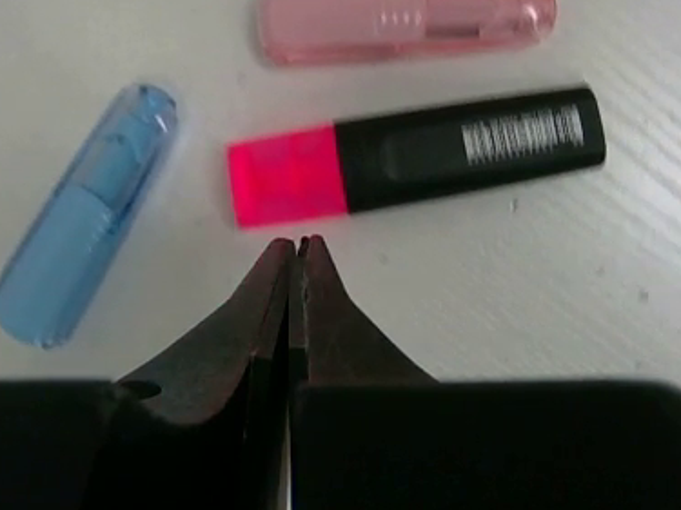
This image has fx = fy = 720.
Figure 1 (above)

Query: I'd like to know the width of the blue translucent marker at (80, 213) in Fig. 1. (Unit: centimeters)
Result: 2.5 centimeters
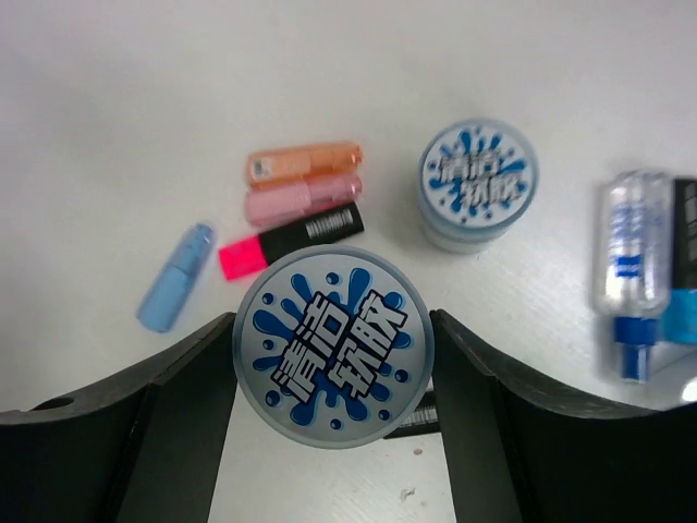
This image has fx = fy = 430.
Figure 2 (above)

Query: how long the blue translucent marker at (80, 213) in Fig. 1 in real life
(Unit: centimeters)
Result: 8.5 centimeters
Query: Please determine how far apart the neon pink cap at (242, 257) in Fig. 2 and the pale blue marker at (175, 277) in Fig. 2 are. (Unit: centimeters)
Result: 5.4 centimeters
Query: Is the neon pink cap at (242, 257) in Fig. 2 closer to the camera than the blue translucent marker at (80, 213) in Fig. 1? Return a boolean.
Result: False
